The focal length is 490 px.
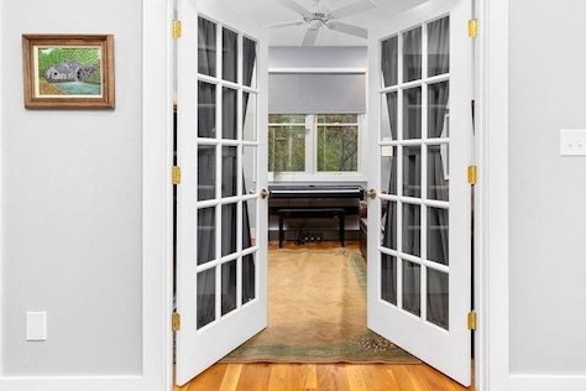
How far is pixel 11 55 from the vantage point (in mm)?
2141

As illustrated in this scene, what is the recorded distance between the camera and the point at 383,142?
9.37 ft

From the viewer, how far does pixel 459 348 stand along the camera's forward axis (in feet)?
7.50

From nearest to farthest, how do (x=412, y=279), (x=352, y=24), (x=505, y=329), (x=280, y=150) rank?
(x=505, y=329)
(x=412, y=279)
(x=352, y=24)
(x=280, y=150)

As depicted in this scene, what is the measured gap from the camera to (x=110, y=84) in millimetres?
2117

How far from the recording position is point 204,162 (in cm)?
248

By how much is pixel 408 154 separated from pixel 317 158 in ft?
13.8

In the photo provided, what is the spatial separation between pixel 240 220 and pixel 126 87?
0.99 metres

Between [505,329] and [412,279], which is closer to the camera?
[505,329]

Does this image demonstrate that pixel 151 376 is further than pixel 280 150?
No

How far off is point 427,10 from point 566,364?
179 cm

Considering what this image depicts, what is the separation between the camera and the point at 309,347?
2835mm

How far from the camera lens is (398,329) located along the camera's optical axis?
8.86 ft

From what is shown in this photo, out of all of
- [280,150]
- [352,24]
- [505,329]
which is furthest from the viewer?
[280,150]

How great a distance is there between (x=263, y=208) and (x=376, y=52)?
116 cm

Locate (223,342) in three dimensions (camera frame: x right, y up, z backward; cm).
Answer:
(-36, -77, -262)

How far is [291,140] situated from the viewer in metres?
6.85

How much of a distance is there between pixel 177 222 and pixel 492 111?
1.48 m

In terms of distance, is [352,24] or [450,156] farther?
[352,24]

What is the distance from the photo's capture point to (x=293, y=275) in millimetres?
4665

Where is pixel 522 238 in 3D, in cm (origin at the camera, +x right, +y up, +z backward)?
(100, -19, -210)

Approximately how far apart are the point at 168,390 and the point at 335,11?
3519mm

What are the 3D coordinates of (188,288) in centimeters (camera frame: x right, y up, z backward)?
(-49, -43, -233)
